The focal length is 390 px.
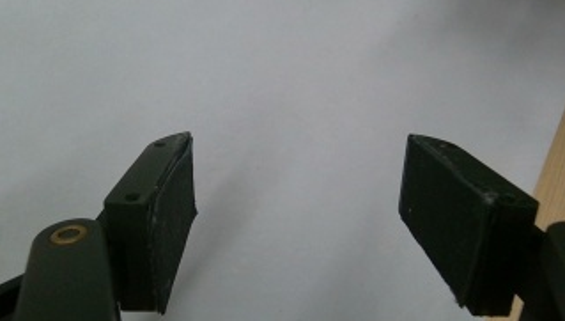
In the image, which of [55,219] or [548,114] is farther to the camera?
[548,114]

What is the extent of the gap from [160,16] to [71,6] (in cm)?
3.7

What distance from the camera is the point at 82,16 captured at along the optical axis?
0.158 m

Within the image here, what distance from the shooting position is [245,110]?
6.55 inches

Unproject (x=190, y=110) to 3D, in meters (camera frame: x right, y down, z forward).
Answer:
(-0.039, -0.021, 0.159)

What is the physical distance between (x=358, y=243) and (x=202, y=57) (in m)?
0.105

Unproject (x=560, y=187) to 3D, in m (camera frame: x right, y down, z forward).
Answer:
(0.159, 0.015, 0.229)

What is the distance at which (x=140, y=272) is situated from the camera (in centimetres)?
7.0

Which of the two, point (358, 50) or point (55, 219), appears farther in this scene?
point (358, 50)

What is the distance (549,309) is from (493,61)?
18.7 centimetres

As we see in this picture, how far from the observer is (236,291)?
5.64 inches

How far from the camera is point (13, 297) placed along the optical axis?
0.061 m

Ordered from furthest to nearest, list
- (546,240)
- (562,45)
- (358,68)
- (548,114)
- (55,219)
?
(562,45)
(548,114)
(358,68)
(55,219)
(546,240)

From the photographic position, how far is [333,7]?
0.198 metres

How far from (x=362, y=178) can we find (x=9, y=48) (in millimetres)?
155

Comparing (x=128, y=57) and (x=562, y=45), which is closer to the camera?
(x=128, y=57)

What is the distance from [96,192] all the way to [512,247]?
0.426 ft

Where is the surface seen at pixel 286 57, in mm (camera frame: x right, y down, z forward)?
(1, -48, 180)

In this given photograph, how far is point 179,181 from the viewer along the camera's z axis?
0.090 metres

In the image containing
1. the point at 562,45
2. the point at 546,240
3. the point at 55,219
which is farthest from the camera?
the point at 562,45

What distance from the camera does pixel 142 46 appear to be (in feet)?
0.530

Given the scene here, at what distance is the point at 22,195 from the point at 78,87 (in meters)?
0.047

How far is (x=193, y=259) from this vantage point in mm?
142
